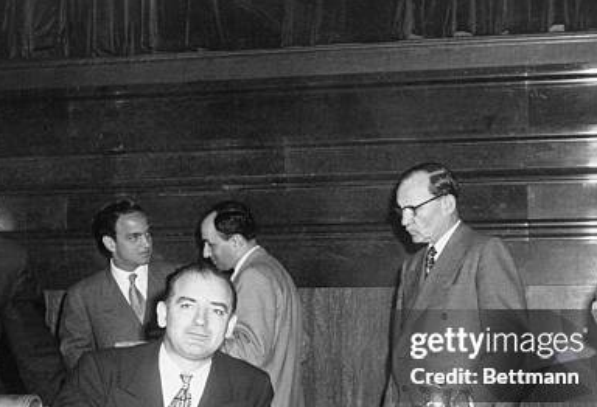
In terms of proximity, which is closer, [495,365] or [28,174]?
[495,365]

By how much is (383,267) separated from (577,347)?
1.05 meters

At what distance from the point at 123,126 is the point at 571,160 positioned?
2.33 meters

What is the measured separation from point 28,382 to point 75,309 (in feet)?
5.04

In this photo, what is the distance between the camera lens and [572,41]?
4722 millimetres

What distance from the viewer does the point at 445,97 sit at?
15.9ft

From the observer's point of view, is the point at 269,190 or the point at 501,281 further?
the point at 269,190

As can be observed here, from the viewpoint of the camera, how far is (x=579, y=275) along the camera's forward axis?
15.1 feet

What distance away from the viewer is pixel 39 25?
516 centimetres

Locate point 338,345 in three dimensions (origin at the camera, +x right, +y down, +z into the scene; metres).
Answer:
(0.20, 0.71, 4.78)

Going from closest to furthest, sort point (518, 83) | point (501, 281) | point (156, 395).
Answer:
point (156, 395) → point (501, 281) → point (518, 83)

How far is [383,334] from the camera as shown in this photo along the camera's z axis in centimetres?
474

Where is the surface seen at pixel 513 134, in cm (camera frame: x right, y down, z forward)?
(106, -34, 473)

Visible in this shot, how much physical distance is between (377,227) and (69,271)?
166 cm

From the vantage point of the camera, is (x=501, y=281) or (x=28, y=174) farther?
(x=28, y=174)

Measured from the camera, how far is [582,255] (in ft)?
15.1

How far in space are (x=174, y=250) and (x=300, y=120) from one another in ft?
3.13

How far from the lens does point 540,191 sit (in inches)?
185

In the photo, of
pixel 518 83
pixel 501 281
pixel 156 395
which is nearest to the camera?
pixel 156 395

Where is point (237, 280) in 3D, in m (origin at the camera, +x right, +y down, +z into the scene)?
(-0.24, 0.30, 3.67)

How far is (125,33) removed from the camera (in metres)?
5.08

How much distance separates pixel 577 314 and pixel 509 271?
5.04 ft

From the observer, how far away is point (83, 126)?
5.21m
